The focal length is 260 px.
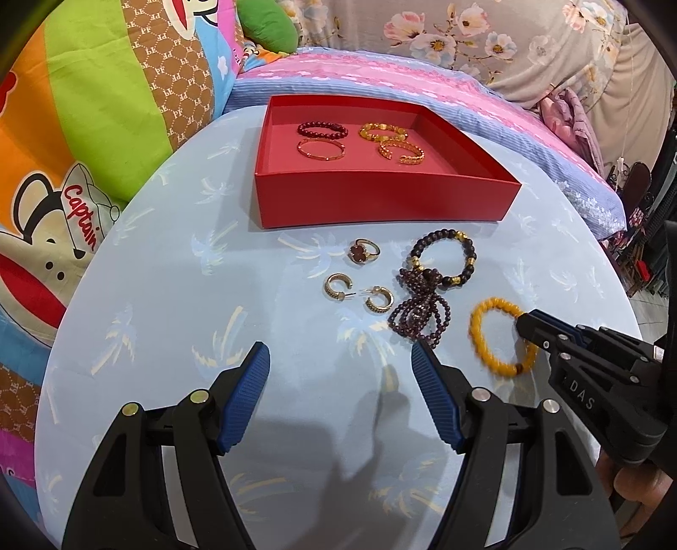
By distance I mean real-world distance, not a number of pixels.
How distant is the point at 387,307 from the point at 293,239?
86 millimetres

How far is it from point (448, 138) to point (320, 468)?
0.375m

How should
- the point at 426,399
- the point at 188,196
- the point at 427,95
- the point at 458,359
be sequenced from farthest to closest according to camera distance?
the point at 427,95 > the point at 188,196 > the point at 458,359 > the point at 426,399

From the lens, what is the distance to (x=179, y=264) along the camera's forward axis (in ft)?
0.552

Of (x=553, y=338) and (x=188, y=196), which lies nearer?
(x=553, y=338)

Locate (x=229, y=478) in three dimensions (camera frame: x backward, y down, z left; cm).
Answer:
(-9.3, 10.3, 5.5)

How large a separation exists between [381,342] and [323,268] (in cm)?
6.5

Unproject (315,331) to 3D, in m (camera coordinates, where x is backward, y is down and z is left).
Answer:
(-0.151, 0.033, 0.013)

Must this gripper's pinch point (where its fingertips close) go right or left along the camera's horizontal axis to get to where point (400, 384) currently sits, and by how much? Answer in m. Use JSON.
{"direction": "right", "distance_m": 0.036}

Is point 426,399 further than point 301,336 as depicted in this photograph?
No

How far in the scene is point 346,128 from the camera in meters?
0.336

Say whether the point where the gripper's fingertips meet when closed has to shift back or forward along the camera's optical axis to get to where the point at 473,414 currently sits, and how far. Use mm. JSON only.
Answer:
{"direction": "back", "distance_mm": 64}

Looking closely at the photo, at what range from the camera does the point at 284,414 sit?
120 millimetres

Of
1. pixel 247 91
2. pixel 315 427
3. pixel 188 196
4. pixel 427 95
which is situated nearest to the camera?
pixel 315 427

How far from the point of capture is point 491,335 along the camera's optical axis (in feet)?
0.520

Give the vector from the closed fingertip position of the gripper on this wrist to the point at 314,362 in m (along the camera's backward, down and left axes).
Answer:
(-0.009, 0.014, 0.013)

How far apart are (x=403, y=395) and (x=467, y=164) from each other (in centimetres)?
27.4

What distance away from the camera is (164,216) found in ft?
0.643

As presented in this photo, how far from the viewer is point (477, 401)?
6.9 centimetres

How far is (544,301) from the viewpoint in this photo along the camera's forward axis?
18.1 centimetres

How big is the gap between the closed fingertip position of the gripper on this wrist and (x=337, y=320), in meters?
0.027

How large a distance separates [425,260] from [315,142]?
0.210 metres

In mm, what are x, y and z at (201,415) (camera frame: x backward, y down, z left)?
(-64, 44, 42)

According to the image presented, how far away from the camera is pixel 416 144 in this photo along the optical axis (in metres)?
0.329

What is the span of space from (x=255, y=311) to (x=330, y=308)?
0.047 meters

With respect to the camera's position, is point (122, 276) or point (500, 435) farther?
point (122, 276)

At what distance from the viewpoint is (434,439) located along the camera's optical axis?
0.115 metres
